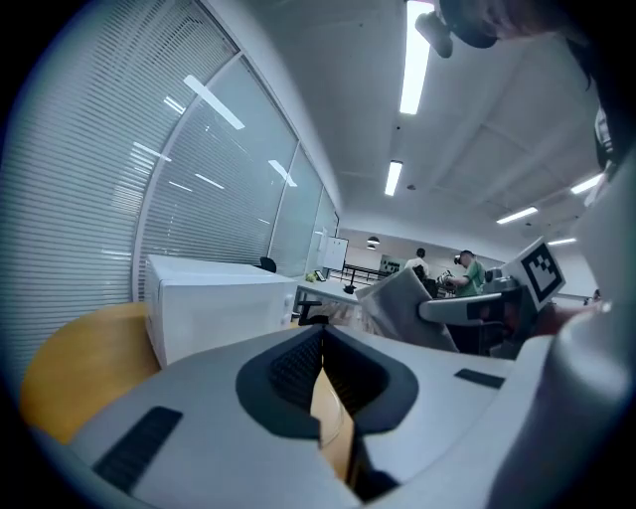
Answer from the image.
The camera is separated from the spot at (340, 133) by 240.0 centimetres.
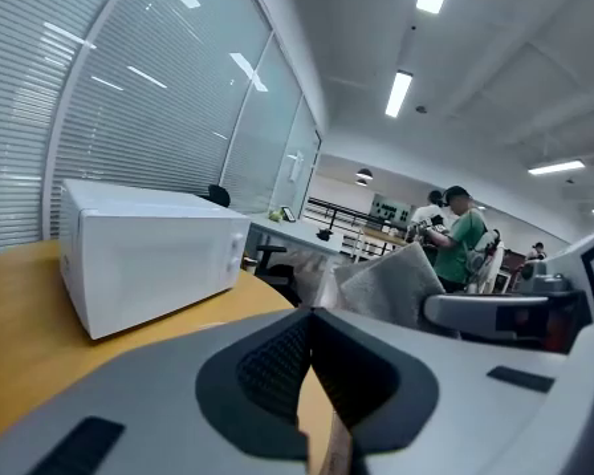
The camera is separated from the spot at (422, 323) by 15.5 centimetres.
